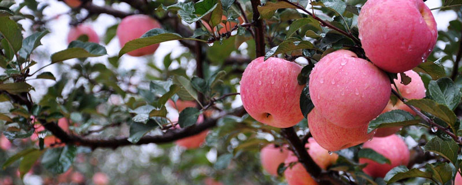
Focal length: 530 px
From the lens, the apple at (348,89) is about 50.4 cm away.
When the dark green leaf at (79,51) and pixel (66,152) are compared by camera distance, the farther is pixel (66,152).
Between the small green leaf at (151,40) and pixel (162,122), the one more in the foreground is the small green leaf at (151,40).
Measured from the camera, the farther of pixel (150,119) and pixel (377,66) is pixel (150,119).
The vector from the dark green leaf at (79,51) to the small green leaf at (151,40) has a length of 15.9 cm.
Measured in 3D, the distance from the apple at (348,89) to pixel (377,66) is 4.1 cm.
